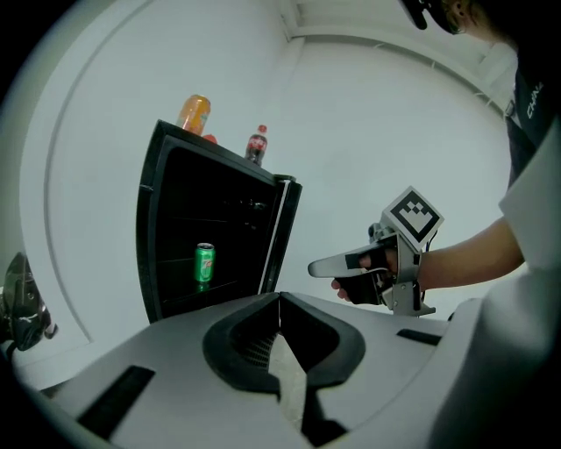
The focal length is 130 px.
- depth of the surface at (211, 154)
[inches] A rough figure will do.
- ~9 in
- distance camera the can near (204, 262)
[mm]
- ~356 mm
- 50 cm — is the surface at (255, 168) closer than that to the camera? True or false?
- true
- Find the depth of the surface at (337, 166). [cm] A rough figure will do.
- ~64 cm
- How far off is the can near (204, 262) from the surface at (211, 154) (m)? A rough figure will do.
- ~0.30 m
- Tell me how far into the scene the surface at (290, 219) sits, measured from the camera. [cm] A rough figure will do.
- ~44 cm
